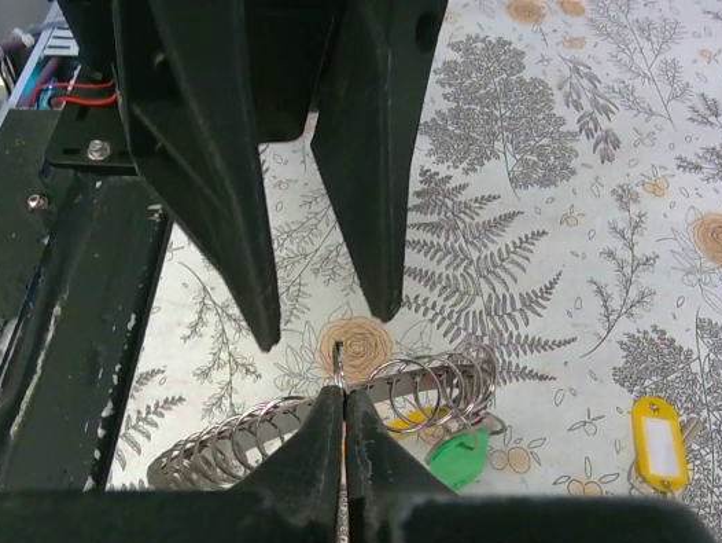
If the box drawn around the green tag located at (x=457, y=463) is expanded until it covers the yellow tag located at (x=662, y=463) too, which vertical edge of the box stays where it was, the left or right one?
Left
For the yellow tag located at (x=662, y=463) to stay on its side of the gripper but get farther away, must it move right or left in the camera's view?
Right
